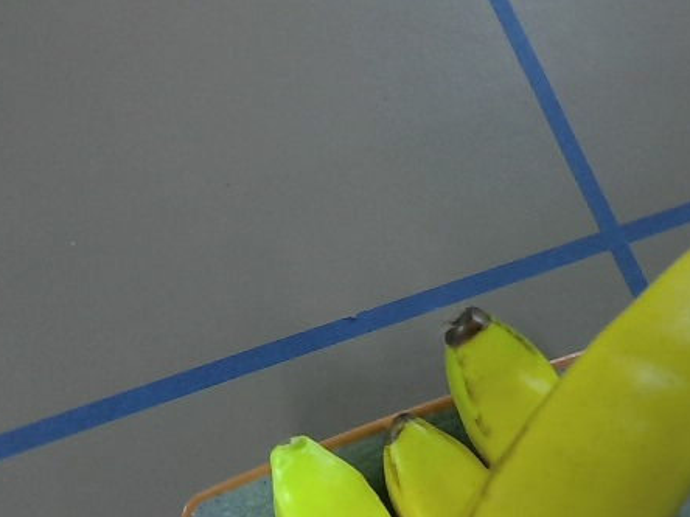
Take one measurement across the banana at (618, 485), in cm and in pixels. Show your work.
Physical size ≈ 2.9 cm
Edges: (522, 432), (673, 516)
Size in the image = √((673 - 522)² + (516 - 432)²) = 173 px
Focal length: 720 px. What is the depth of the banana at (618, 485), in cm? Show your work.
Depth = focal length × physical size / size in the image = 720 × 2.9 / 173 = 12.1 cm
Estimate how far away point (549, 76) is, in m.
0.37
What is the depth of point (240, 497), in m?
0.23
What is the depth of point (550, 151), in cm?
35.9
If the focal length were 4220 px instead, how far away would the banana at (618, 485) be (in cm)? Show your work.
Depth = focal length × physical size / size in the image = 4220 × 2.9 / 173 = 70.7 cm
